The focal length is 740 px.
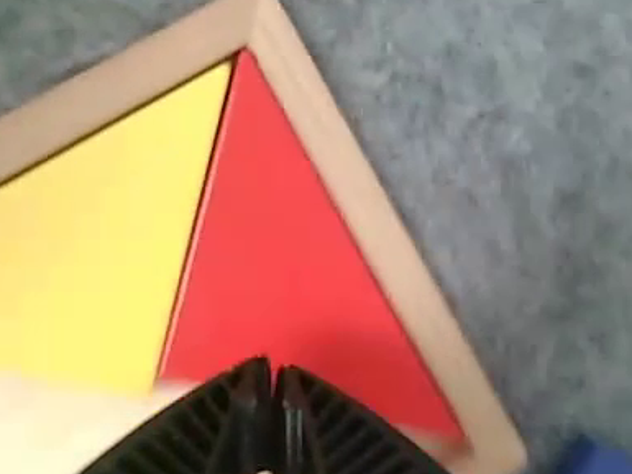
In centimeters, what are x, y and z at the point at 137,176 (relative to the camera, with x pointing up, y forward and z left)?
(1.2, 14.3, 3.4)

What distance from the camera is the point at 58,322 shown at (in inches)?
5.58

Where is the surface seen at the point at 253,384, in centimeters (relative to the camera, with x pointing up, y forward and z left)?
(-2.5, 12.3, 1.0)

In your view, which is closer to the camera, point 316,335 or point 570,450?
point 316,335

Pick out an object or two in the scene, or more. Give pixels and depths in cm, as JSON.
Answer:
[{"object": "yellow triangle", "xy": [50, 250], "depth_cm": 14.0}, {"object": "red triangle", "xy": [286, 284], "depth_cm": 15.1}]

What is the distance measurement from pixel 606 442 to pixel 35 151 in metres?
0.147

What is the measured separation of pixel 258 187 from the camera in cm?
14.8

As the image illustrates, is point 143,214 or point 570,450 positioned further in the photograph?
point 570,450

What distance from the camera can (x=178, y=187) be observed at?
144 mm

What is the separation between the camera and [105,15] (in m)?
0.148

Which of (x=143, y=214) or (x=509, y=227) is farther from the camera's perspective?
(x=509, y=227)

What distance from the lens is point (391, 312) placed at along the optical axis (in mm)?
159

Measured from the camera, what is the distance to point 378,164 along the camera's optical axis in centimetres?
16.2

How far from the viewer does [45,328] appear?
141mm

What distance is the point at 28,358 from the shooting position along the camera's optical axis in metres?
0.141

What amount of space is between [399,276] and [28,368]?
7.7cm

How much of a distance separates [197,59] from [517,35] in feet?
0.235

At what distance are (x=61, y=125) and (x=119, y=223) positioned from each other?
0.071 feet
